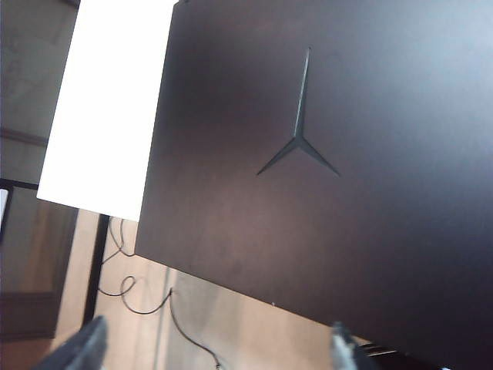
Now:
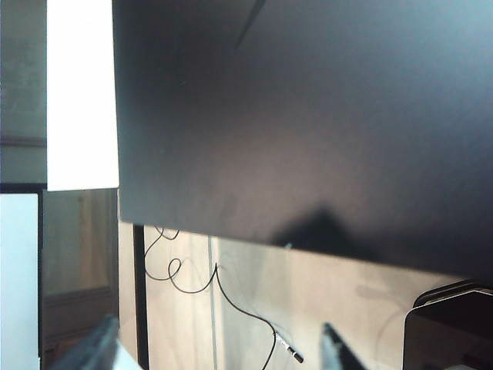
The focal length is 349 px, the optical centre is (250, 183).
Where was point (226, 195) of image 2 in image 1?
[232, 256]
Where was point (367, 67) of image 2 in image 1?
[330, 214]
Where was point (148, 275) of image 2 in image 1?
[99, 288]
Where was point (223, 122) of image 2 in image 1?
[238, 208]
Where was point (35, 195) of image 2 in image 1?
[5, 191]
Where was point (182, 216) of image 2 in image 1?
[192, 261]
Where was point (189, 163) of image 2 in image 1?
[206, 225]
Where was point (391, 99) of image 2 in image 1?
[339, 235]
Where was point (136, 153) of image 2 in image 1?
[159, 202]
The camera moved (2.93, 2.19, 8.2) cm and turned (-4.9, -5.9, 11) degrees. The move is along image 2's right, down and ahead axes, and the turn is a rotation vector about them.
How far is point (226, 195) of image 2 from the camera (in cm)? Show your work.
In image 1: (232, 256)
Lens distortion: small
With the camera's turn undone = (232, 256) rotated by (4.9, 5.9, -11) degrees = (279, 224)
Parallax in x = 279 - 226 = 53 px
Pixels from centre = 279 - 250 = 29 px
Depth = (focal length * move right - pixels from centre * move ahead) / parallax = (349 * 2.93 - 29 * 8.2) / 53 = (1022.57 - 237.8) / 53 = 784.77 / 53 = 14.8 cm
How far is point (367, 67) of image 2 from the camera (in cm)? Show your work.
In image 1: (330, 214)
Lens distortion: small
With the camera's turn undone = (330, 214) rotated by (4.9, 5.9, -11) degrees = (370, 165)
Parallax in y = 165 - 67 = 98 px
Pixels from centre = 165 - 183 = -18 px
Depth = (focal length * move down - pixels from centre * move ahead) / parallax = (349 * 2.19 - (-18) * 8.2) / 98 = (764.31 - (-147.6)) / 98 = 911.91 / 98 = 9.3 cm
